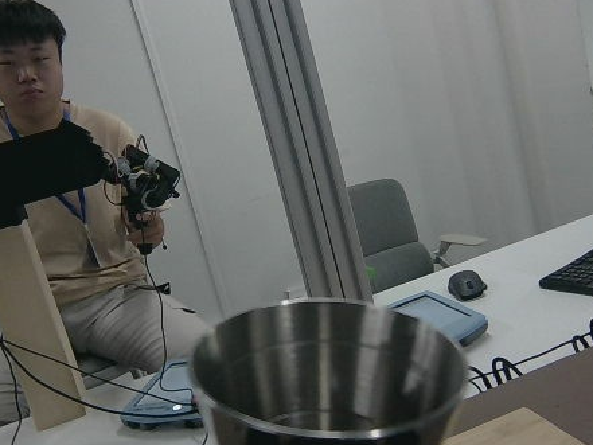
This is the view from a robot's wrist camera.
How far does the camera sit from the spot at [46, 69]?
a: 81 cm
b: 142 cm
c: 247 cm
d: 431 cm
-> b
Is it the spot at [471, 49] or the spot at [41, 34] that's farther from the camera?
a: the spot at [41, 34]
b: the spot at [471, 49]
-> b
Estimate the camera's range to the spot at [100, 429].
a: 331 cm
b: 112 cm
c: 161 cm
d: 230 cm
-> b
